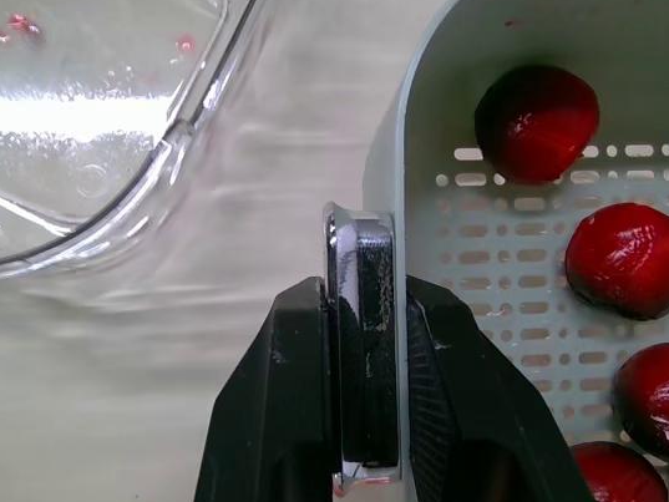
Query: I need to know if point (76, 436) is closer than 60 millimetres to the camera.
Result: No.
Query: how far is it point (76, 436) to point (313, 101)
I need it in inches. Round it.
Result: Approximately 5 inches.
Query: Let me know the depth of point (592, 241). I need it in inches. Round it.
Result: Approximately 5 inches.
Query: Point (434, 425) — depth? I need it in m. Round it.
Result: Approximately 0.06 metres.
